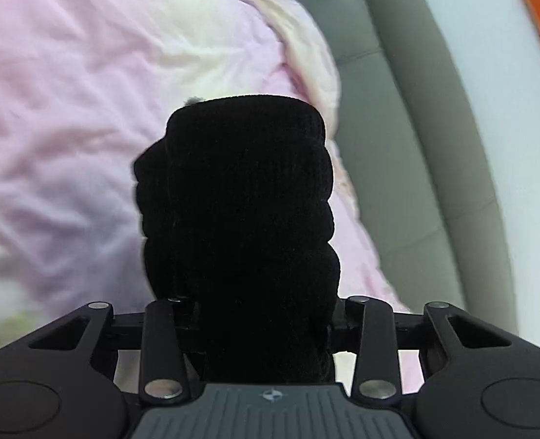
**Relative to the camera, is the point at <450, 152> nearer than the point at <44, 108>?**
No.

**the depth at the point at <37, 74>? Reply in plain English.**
It's 248mm away.

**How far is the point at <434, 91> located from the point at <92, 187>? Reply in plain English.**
Roughly 1186mm in a straight line.

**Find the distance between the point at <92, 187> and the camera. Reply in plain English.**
Estimated at 301mm.

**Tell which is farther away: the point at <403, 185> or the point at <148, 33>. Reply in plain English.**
The point at <403, 185> is deeper.

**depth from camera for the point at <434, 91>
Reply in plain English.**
Its depth is about 1129mm.

